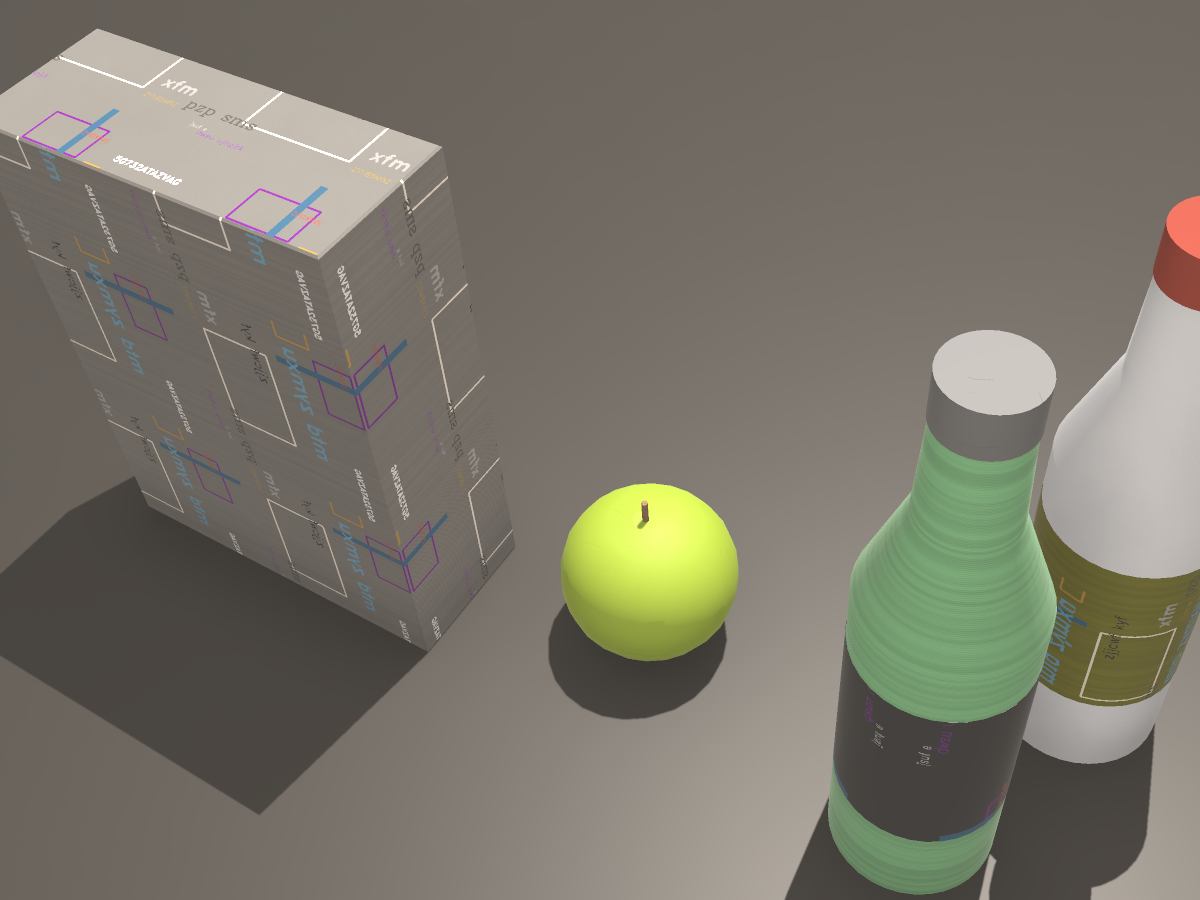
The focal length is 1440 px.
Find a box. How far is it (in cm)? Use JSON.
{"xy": [268, 322], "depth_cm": 48.0}
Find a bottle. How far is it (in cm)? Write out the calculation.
Location: (947, 629)
Opposite edges: (848, 601), (1054, 622)
Apparent size = √((1054 − 848)² + (622 − 601)²) = 207 px
Actual size ≈ 5.8 cm
Depth = focal length × actual size ÷ apparent size = 1440 × 5.8 ÷ 207 = 40.3 cm
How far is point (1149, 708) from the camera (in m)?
0.519
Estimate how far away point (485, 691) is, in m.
0.579
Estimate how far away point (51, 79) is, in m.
0.513
